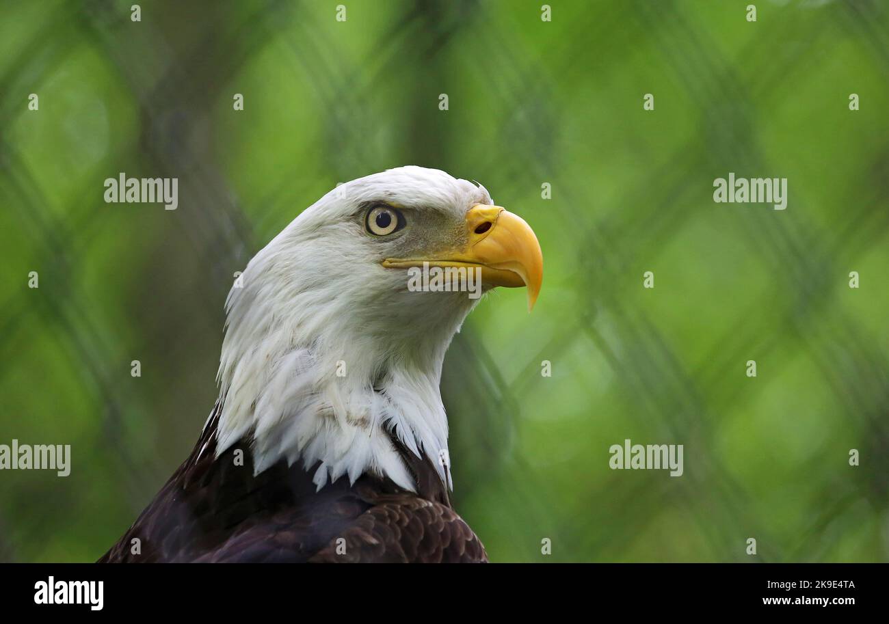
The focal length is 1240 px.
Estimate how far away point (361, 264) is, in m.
0.567
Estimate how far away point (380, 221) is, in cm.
56.8
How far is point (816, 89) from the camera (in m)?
0.732
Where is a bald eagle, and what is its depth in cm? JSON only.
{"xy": [341, 383], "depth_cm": 56.4}
